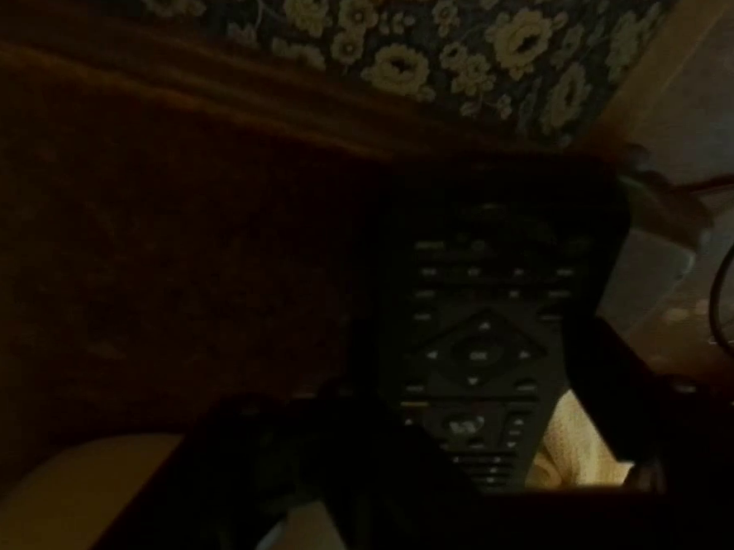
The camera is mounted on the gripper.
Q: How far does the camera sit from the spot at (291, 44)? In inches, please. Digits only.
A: 8.0
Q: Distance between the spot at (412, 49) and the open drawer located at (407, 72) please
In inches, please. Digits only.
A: 0.3
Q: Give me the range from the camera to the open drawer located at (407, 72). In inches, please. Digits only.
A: 8.4
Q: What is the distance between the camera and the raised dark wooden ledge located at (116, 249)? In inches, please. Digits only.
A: 6.4
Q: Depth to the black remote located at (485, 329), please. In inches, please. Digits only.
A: 5.9
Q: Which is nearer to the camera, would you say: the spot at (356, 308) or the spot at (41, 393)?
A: spot at (356, 308)
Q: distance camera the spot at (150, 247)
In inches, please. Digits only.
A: 6.4
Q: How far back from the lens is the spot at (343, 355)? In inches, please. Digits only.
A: 7.9
